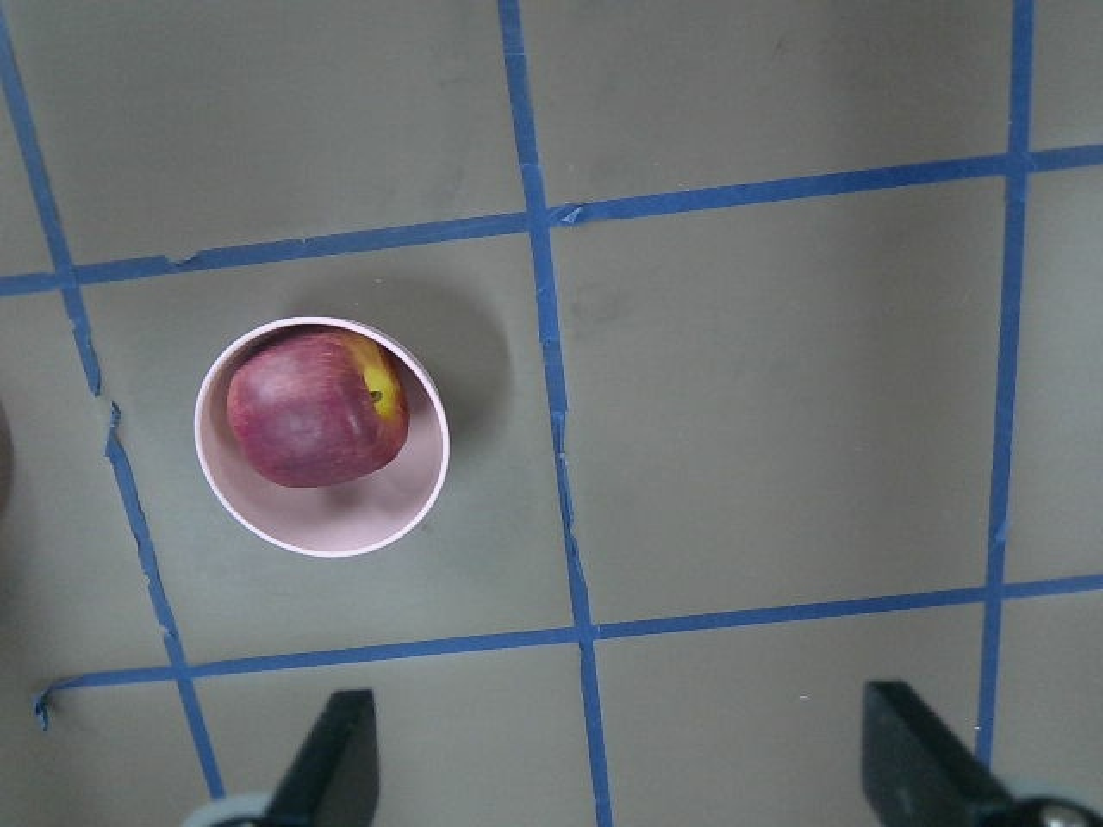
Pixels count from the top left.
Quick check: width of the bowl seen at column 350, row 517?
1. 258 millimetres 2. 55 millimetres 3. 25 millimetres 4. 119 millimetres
4

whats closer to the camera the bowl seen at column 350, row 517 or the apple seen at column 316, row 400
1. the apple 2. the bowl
1

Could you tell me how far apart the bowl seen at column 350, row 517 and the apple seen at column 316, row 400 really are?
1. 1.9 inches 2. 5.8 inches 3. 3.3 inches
3

